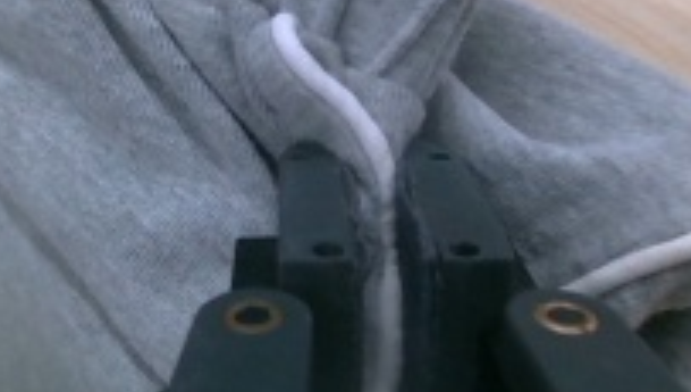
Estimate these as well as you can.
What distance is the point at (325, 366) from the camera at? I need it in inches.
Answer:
3.1 in
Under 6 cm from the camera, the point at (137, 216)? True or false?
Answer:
false
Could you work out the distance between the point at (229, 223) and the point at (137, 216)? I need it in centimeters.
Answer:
1.3 cm
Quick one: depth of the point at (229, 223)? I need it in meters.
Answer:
0.098 m
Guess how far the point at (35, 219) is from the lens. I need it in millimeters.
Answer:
107 mm
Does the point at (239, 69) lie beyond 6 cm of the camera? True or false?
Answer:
true
